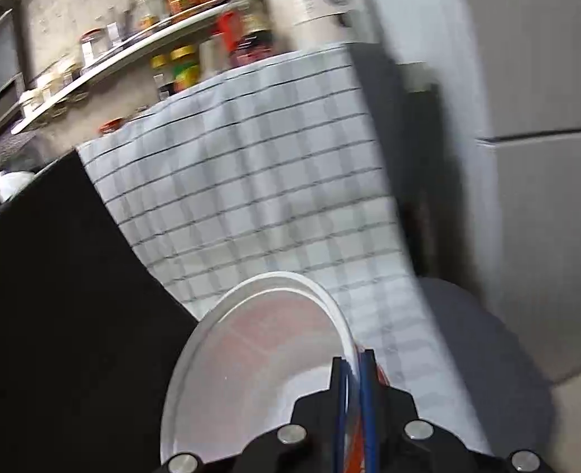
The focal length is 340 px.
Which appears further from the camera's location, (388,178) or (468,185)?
(468,185)

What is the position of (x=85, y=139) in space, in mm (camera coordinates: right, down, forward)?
(-667, -326, 934)

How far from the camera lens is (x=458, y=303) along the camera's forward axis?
0.351 m

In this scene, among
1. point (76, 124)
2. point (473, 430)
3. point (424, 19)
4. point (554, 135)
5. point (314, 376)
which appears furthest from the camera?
point (76, 124)

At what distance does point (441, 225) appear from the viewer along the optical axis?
62.0cm

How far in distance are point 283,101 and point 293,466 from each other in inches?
18.20

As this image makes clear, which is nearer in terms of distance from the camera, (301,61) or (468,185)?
(301,61)

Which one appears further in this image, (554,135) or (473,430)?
(554,135)

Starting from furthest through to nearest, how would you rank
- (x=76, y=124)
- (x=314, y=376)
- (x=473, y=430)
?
(x=76, y=124) → (x=473, y=430) → (x=314, y=376)

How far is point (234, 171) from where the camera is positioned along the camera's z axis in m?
0.472

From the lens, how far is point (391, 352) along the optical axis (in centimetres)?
31.8

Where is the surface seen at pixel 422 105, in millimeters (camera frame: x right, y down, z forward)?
(217, -234, 535)

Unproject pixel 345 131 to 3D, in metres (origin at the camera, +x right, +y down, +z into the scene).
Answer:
(0.071, -0.143, 0.447)

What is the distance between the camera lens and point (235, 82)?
47.0 centimetres

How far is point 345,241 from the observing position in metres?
0.473

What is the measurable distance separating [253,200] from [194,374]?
0.315 metres

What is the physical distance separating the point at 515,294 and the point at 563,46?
1.398 ft

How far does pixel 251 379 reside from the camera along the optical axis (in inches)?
7.45

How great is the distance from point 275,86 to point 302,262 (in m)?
0.256

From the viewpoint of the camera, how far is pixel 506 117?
0.386 m

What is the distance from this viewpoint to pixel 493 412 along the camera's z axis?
20.5cm

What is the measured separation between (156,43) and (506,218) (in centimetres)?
91.5

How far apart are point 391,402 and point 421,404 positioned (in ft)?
0.667
